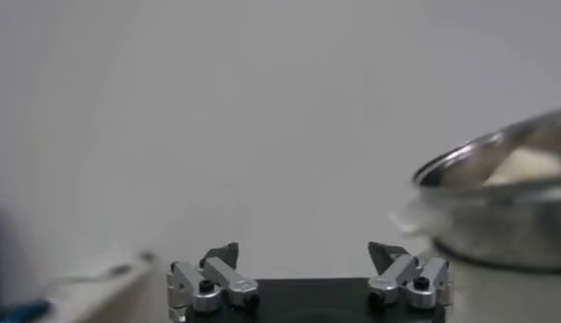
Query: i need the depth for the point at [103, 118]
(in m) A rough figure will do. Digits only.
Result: 0.68
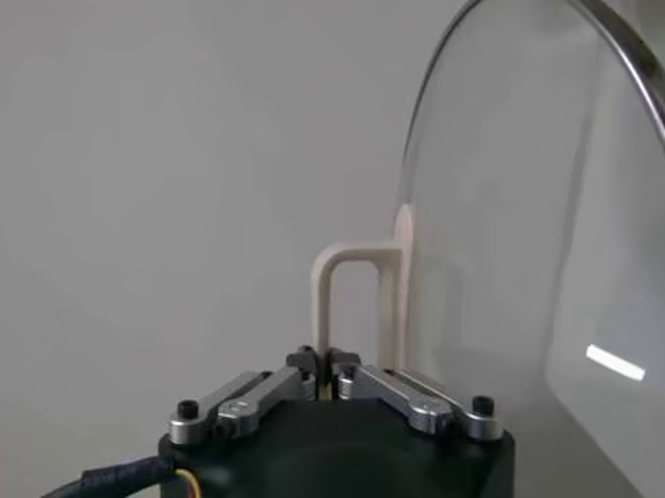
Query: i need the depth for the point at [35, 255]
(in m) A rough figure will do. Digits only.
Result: 0.58
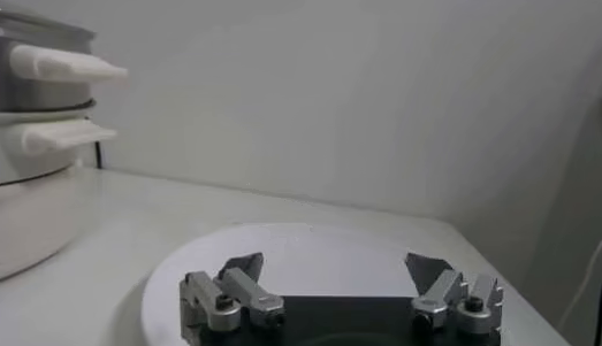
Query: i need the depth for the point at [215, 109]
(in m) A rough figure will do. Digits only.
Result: 0.64
